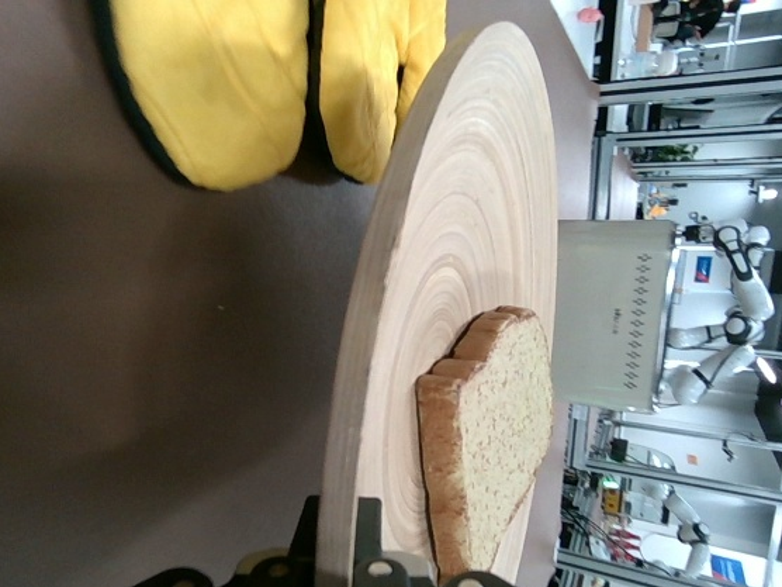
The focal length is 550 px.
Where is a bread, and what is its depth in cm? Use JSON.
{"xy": [485, 397], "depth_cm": 22.8}
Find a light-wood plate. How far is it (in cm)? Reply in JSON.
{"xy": [460, 238], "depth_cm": 22.2}
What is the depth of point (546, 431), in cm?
30.6
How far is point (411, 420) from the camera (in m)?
0.206
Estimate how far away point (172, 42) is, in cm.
16.3
